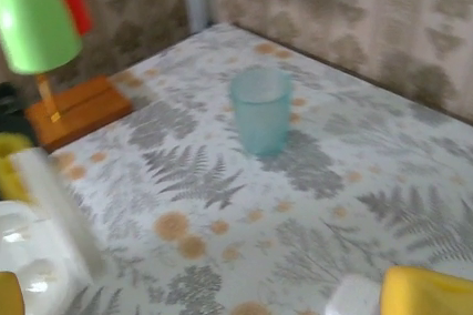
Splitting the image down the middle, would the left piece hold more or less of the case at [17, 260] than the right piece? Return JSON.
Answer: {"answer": "more"}
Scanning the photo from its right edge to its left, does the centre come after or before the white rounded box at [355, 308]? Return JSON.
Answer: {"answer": "after"}
